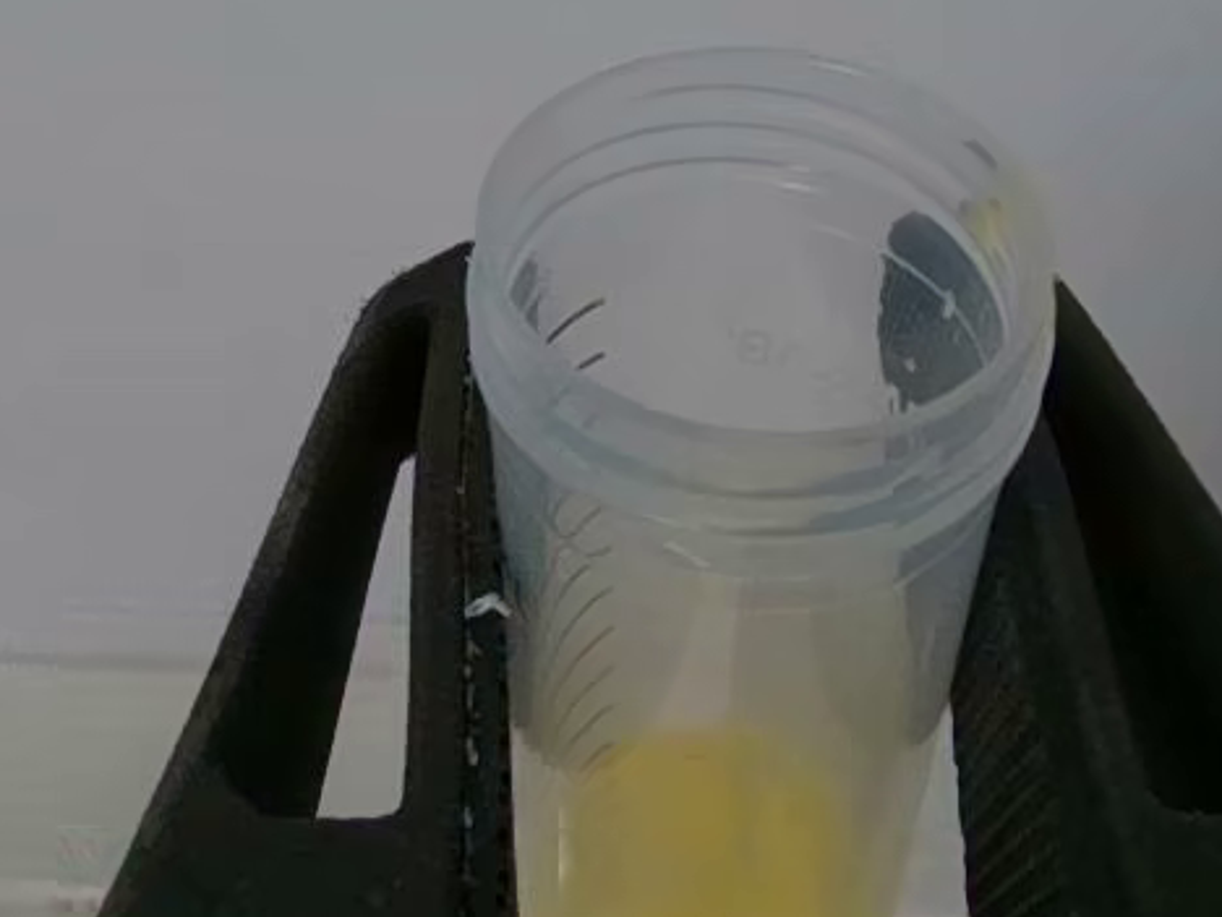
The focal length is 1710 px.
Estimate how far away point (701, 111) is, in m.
0.117
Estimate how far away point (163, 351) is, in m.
0.302
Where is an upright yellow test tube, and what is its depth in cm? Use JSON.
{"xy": [729, 636], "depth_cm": 9.8}
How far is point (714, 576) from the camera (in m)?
0.096
